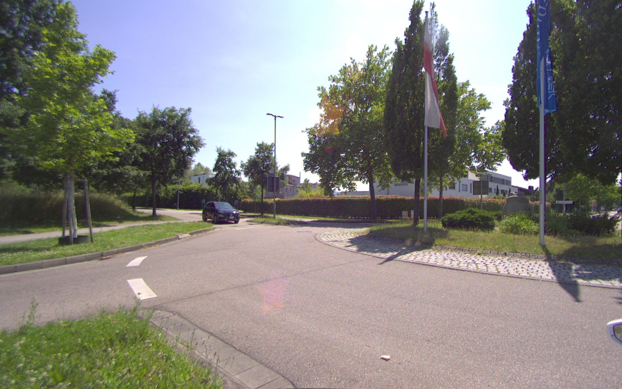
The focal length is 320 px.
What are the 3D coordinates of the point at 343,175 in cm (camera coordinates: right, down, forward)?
(331, -218, 3446)

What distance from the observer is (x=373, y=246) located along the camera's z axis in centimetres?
937

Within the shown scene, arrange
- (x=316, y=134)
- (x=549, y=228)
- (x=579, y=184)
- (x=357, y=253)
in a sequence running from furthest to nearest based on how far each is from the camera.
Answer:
1. (x=579, y=184)
2. (x=316, y=134)
3. (x=549, y=228)
4. (x=357, y=253)

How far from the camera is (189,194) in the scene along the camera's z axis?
59.8 m

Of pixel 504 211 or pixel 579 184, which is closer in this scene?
pixel 504 211

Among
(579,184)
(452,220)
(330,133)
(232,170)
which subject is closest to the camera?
(452,220)

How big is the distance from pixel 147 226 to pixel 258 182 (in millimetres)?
23136

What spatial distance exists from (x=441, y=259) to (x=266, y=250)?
4.51m

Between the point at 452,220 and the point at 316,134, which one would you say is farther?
the point at 316,134

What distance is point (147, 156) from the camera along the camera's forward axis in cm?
2661

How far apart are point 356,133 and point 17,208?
22.2 meters

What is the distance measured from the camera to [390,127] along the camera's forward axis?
1406 centimetres

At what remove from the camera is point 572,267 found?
649cm

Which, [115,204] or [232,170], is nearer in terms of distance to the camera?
[115,204]

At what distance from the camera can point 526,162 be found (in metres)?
15.7

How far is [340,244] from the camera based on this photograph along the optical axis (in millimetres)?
9672

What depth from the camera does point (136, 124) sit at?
26.9m

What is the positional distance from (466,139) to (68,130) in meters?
26.1

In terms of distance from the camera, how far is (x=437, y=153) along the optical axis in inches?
520

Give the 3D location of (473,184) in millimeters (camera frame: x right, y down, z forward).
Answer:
(15520, -1116, 30863)

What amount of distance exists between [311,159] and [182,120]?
11719 millimetres

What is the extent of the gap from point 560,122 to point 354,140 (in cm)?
1567

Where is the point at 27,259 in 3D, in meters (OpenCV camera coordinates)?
(-6.58, 1.39, 7.35)
